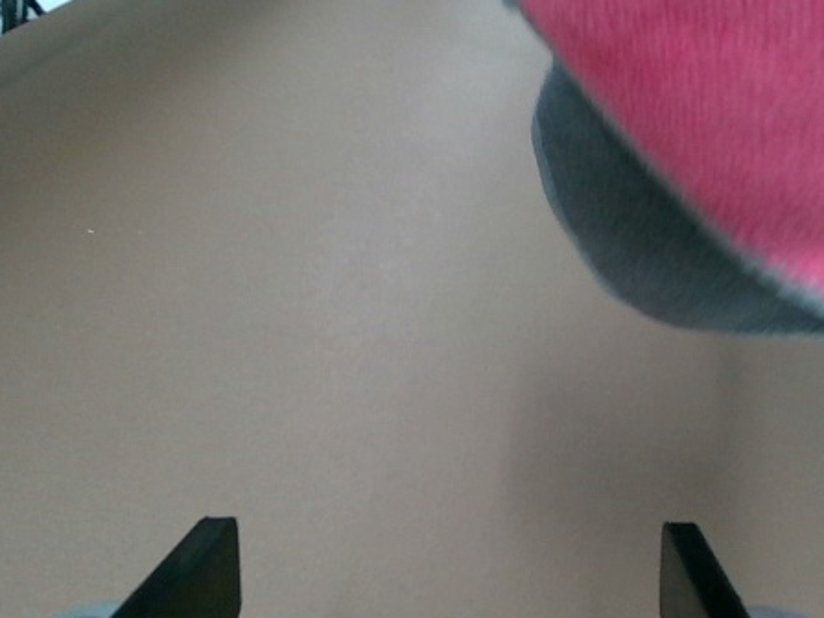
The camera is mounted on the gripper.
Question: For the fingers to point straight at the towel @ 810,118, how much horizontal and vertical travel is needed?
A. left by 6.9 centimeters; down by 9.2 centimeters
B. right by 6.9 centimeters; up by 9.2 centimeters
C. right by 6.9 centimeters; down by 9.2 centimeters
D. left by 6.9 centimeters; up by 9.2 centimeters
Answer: B

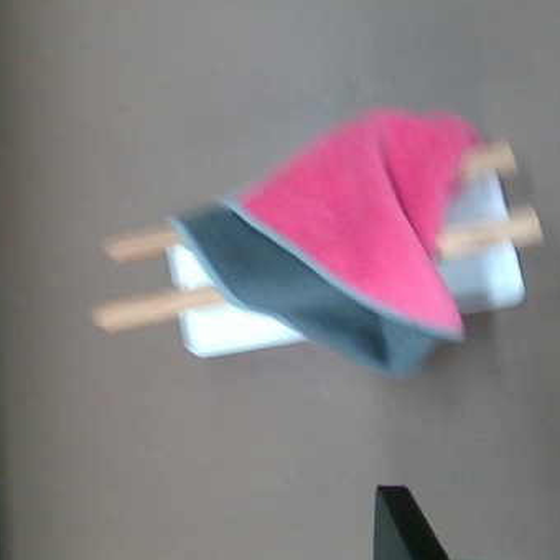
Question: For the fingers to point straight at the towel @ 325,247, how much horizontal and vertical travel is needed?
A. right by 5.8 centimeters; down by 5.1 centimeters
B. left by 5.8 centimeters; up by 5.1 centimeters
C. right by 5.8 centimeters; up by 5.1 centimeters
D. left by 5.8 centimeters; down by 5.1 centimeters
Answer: C

